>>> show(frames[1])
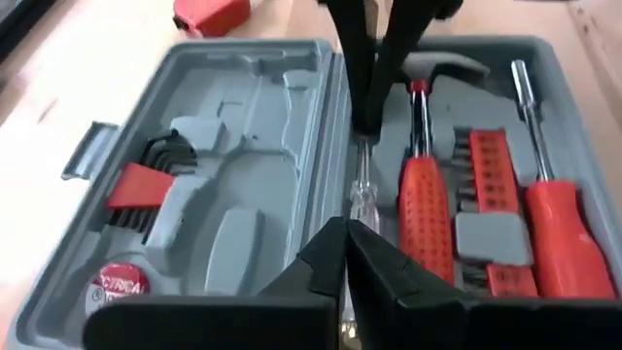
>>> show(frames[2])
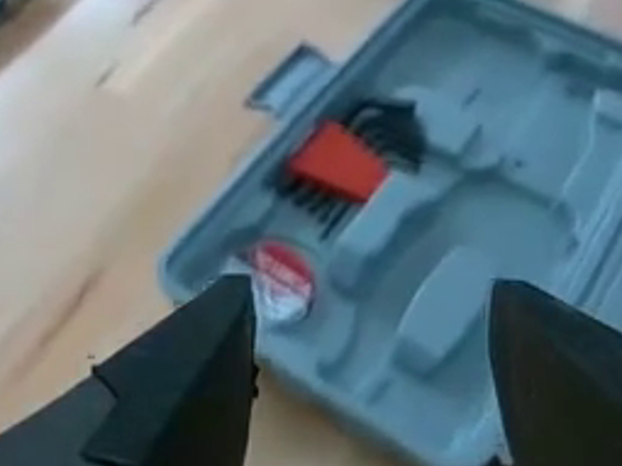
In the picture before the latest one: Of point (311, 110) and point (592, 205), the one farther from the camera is point (311, 110).
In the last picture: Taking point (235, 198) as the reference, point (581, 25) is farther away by 2 inches.
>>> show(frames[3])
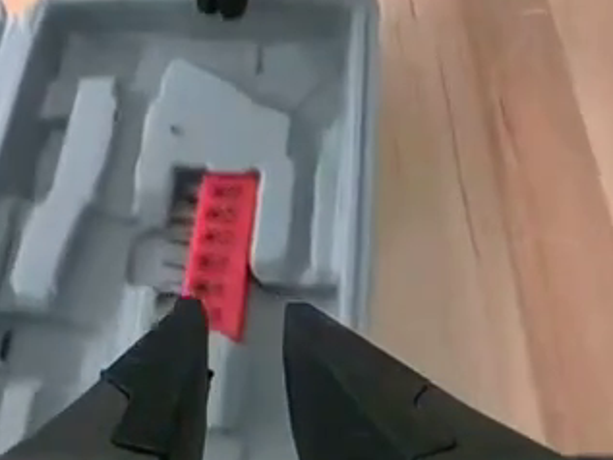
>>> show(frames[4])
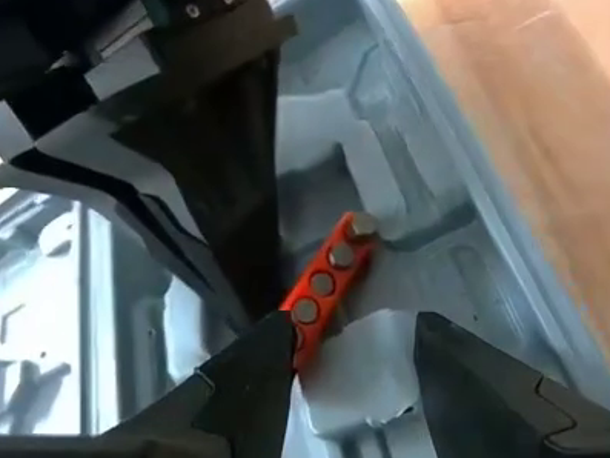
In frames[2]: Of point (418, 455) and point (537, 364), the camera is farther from point (418, 455).
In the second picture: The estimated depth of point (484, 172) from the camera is 12 inches.
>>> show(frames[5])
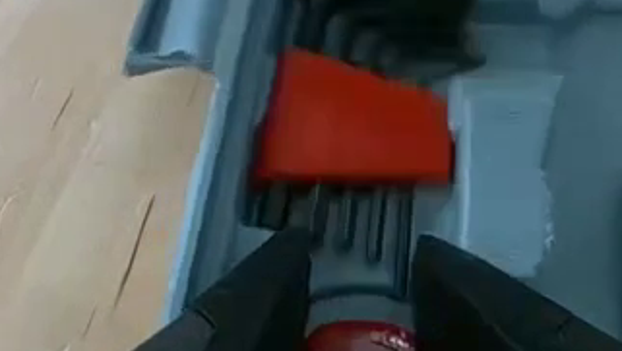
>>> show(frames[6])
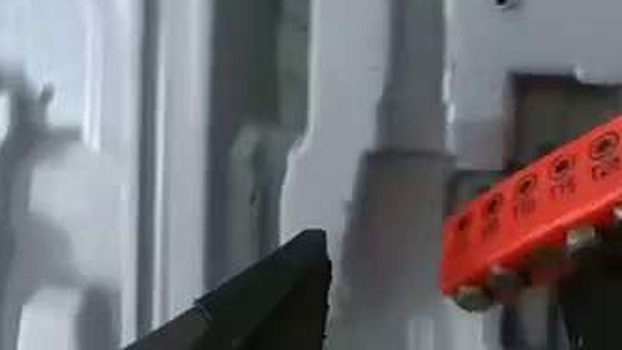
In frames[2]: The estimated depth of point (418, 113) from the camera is 13 inches.
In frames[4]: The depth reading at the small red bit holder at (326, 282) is 5 inches.
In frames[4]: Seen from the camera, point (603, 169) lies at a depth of 5 inches.
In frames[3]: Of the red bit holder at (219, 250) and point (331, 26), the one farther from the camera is point (331, 26).
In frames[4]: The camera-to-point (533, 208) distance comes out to 5 inches.
